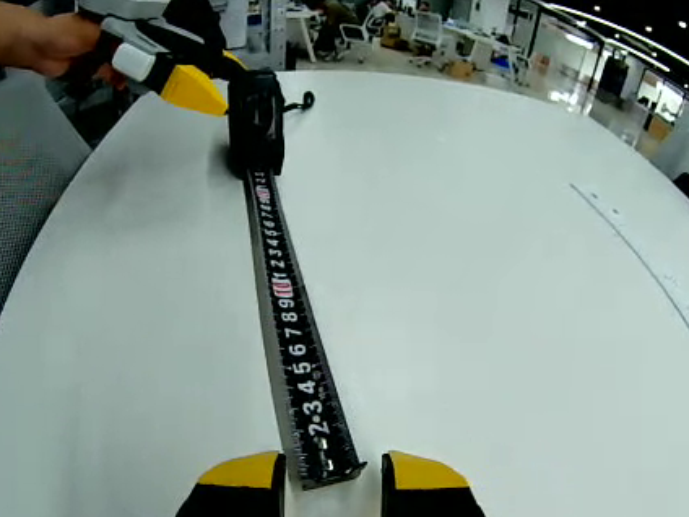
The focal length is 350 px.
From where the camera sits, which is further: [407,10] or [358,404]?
[407,10]

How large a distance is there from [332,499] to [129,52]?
0.895 feet

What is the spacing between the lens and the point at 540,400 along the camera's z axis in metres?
0.156

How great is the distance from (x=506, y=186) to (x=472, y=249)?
127 millimetres

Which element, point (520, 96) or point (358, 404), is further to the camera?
point (520, 96)

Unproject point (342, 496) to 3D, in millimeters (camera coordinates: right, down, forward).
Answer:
(0, 98, 118)

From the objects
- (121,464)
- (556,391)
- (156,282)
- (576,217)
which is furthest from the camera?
(576,217)

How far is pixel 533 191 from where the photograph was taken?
0.321 m

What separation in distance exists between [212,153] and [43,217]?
0.661 feet

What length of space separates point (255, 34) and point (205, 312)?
4.686 feet

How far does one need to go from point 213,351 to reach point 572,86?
18.471 feet

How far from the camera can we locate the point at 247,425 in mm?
138

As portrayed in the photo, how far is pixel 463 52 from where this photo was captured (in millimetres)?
3759

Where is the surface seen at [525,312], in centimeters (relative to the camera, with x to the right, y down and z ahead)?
(11.8, 3.4, 20.1)

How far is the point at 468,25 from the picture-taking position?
13.734 feet

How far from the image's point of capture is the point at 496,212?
0.280 metres

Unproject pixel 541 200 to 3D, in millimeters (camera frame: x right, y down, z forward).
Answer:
(203, -62, 310)

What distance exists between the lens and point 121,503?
9.9 centimetres

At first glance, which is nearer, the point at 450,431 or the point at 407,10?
the point at 450,431

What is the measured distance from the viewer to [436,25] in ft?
12.495

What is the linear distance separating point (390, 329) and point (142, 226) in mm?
195

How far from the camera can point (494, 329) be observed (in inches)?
7.47

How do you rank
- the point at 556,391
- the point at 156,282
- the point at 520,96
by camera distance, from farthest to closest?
the point at 520,96 → the point at 156,282 → the point at 556,391
